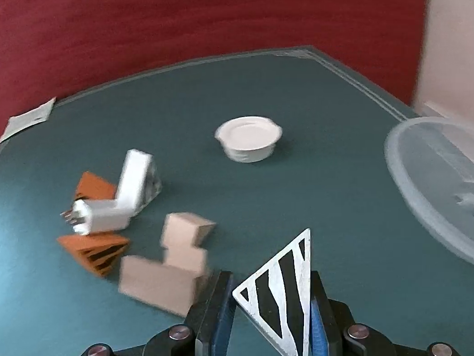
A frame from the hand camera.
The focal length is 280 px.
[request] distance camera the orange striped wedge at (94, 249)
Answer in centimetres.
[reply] 18.0 cm
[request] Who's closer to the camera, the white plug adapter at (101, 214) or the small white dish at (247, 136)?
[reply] the white plug adapter
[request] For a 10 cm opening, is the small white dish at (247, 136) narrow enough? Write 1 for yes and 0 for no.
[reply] 1
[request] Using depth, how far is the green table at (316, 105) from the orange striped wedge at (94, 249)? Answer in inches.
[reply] 13.3 in
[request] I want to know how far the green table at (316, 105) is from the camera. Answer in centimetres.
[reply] 38.8 cm
